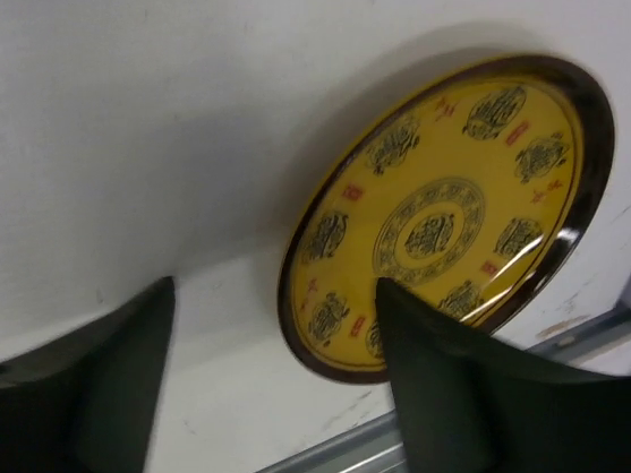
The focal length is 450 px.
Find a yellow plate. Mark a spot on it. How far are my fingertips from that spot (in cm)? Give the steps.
Where the fingertips would meet: at (271, 290), depth ~ 14.9 cm
Yellow plate: at (467, 195), depth ~ 18.2 cm
Ahead = object depth - fingertip depth = 18.2 - 14.9 = 3.3 cm
Right of the fingertips ~ 8.0 cm
Down from the fingertips ~ -3.4 cm
Straight-line distance = sqrt(ahead**2 + right**2 + down**2) = sqrt(3.3**2 + 8.0**2 + (-3.4)**2) = 9.3 cm
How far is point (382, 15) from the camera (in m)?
0.130
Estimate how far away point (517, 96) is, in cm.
15.9
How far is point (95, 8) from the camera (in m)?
0.102
